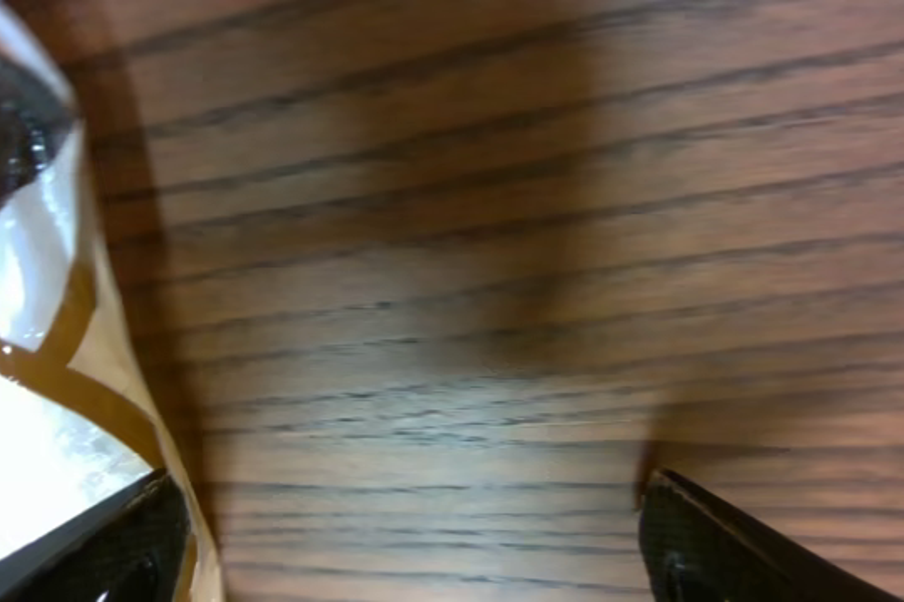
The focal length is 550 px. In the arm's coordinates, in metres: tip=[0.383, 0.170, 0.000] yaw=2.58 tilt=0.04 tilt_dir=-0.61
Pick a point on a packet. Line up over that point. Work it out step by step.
Packet: pixel (24, 433)
Where the gripper would land: (412, 471)
Error right in the picture ≈ -0.064 m
Error up in the picture ≈ 0.014 m
Picture right, in the arm's axes = (cos(yaw), sin(yaw)) = (cos(2.58), sin(2.58)) = (-0.846, 0.533)
Picture up, in the arm's axes = (-sin(yaw), cos(yaw)) = (-0.533, -0.846)
Move = error right × picture right + error up × picture up = -0.064 × (-0.846, 0.533) + 0.014 × (-0.533, -0.846) = (0.047, -0.046) m
New position = tip + move = (0.383, 0.170) + (0.047, -0.046) = (0.430, 0.124) m
Distance to move = √(0.047² + (-0.046)²) = 0.066 m
Already lined up (within 0.02 m)? 0.066 ≥ 0.02, so no
